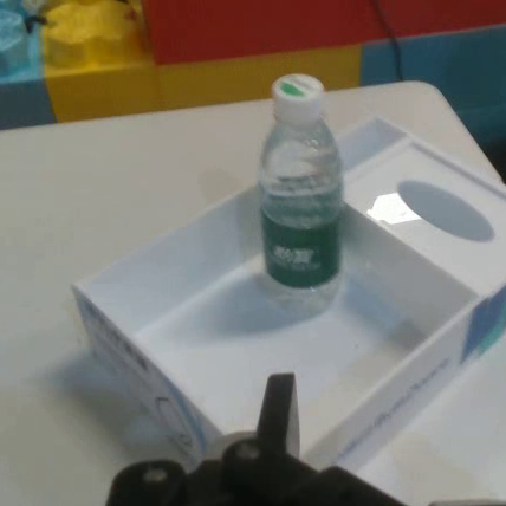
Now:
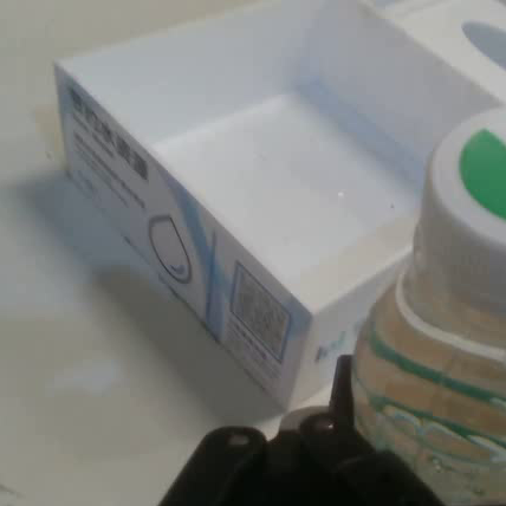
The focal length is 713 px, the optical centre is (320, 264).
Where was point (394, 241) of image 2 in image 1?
[359, 377]
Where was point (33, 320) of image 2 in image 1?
[75, 489]
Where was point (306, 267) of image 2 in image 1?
hidden
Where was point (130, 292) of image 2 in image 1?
[147, 454]
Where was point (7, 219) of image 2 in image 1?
[50, 403]
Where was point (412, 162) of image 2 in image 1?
[374, 300]
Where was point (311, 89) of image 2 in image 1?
hidden
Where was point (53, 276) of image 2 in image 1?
[88, 448]
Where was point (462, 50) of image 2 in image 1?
[398, 211]
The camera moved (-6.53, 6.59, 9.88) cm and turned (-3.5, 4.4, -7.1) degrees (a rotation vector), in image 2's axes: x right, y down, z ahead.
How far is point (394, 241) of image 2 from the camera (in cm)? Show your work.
Match in image 1: (359, 377)
Lens distortion: small
Without the rotation = (359, 377) rotated by (3.5, -4.4, 7.1) degrees = (293, 333)
Disparity in x = 293 − 394 = -101 px
Pixels from centre = 293 − 320 = -27 px
Depth = (focal length × move right − pixels from centre × move ahead) / disparity = (713 × (-6.53) − (-27) × 9.88) / (-101) = (-4655.89 − (-266.76)) / (-101) = -4389.13 / (-101) = 43.5 cm
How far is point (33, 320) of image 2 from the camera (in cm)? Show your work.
Match in image 1: (75, 489)
Lens distortion: small
Without the rotation = (75, 489) rotated by (3.5, -4.4, 7.1) degrees = (-7, 413)
Disparity in y = 413 − 320 = 93 px
Pixels from centre = 413 − 264 = 149 px
Depth = (focal length × move down − pixels from centre × move ahead) / disparity = (713 × 6.59 − 149 × 9.88) / 93 = (4698.67 − 1472.12) / 93 = 3226.55 / 93 = 34.7 cm
